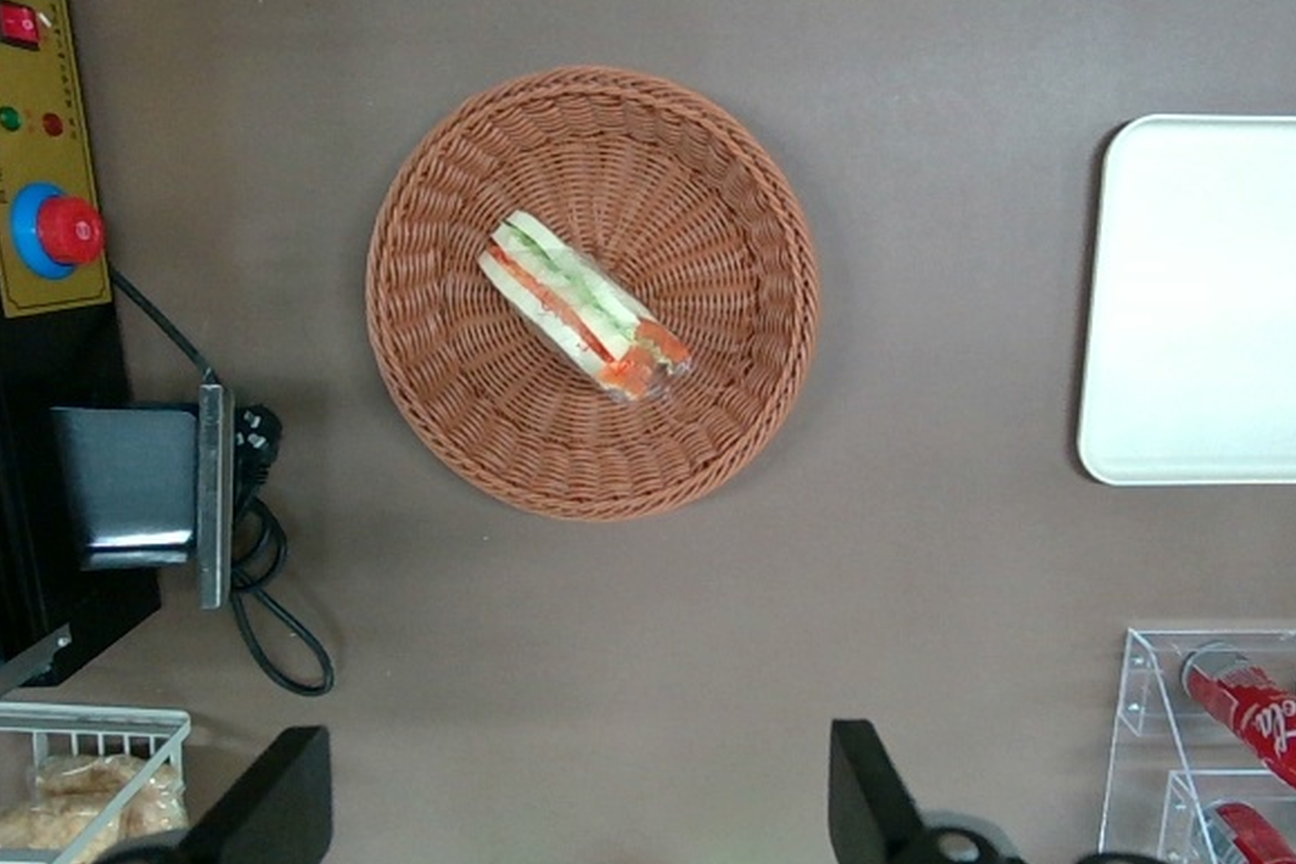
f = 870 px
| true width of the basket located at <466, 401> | 11.4 inches. |
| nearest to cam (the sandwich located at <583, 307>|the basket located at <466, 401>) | The sandwich. |
